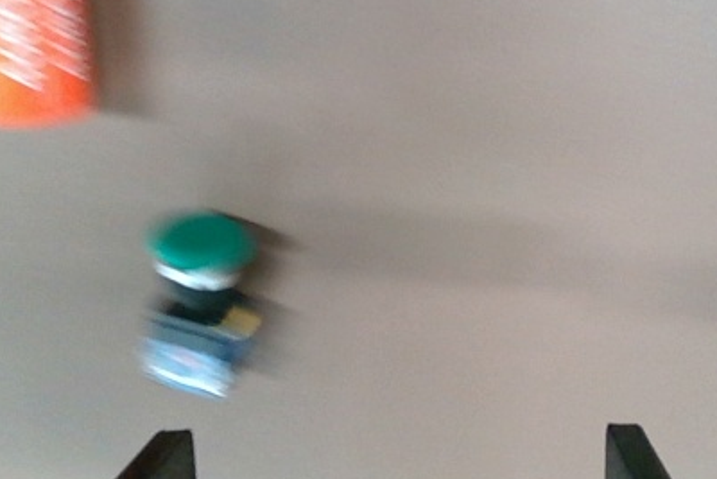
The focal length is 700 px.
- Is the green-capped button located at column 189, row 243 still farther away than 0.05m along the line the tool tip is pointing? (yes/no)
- Yes
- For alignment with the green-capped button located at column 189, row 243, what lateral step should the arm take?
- 0.097m left
